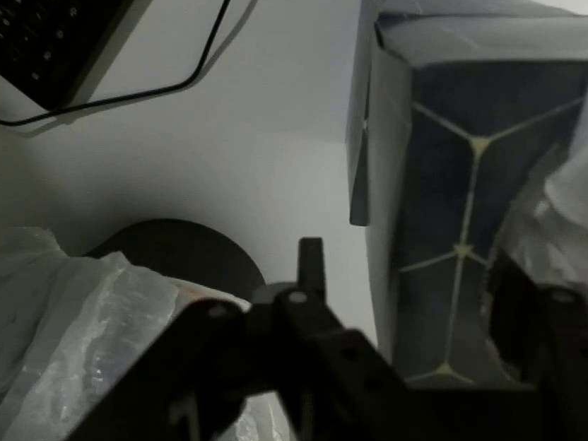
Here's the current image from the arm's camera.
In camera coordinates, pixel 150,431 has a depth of 3.3 inches.
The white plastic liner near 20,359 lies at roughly 8.4 inches from the camera.
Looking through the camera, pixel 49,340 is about 8.4 inches away.
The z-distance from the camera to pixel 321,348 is 3.8 inches.
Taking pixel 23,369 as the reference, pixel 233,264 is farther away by 8.4 inches.
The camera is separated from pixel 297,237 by 17.7 inches.
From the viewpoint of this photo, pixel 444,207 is 5.1 inches away.
